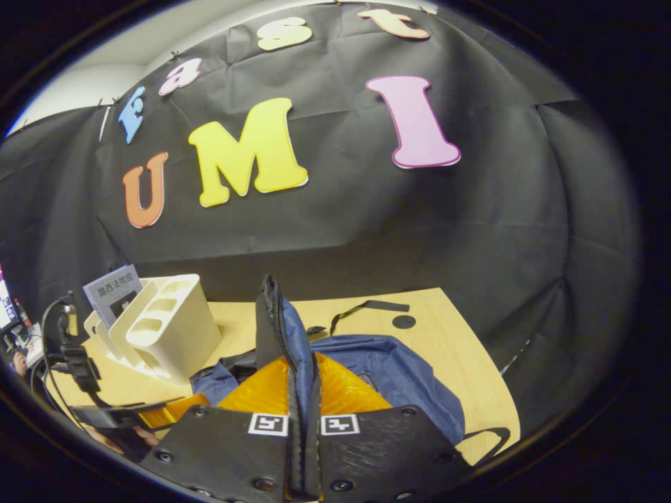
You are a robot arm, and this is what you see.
From the camera's point of view, how much farther is the spot at x=379, y=147 than the spot at x=343, y=397?
[1] 28 cm
[2] 40 cm
2
Could you check which is nearer to the camera, the spot at x=172, y=293 or the spot at x=365, y=155?
[1] the spot at x=172, y=293
[2] the spot at x=365, y=155
1
how far away is the spot at x=393, y=181 from the camera in this shot
[1] 175 cm
[2] 330 cm
[3] 93 cm
[4] 50 cm
4
Estimate how far the spot at x=238, y=278 lies from the spot at x=172, y=293 in the physical scene.
[1] 13 cm
[2] 26 cm
2
How far into the scene is the spot at x=238, y=278, counting from the camera?
[1] 23 cm
[2] 65 cm
[3] 38 cm
2
Distance of the spot at x=379, y=147 relative to the spot at x=393, y=181?
[1] 10 cm
[2] 6 cm
[3] 4 cm
[4] 3 cm
1
Q: distance between the spot at x=365, y=155 and the spot at x=343, y=397?
[1] 36 cm
[2] 53 cm
2
